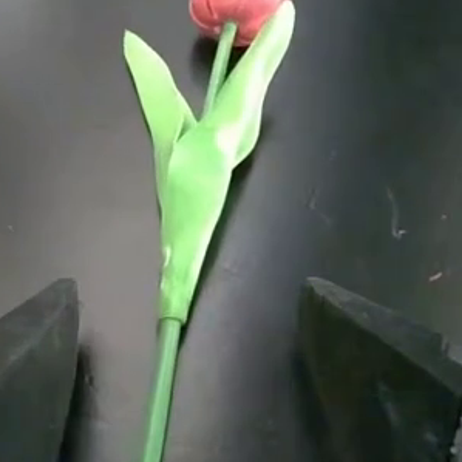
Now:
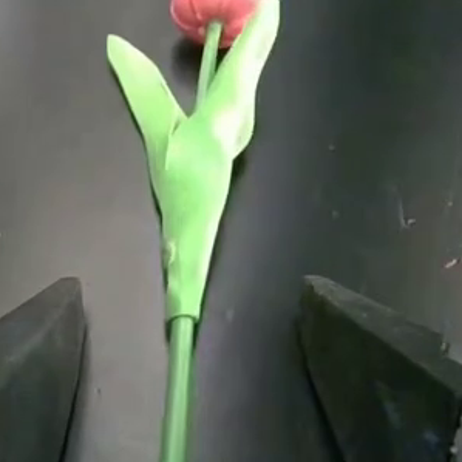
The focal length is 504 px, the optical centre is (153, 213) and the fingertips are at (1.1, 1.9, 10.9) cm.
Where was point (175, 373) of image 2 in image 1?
[159, 373]
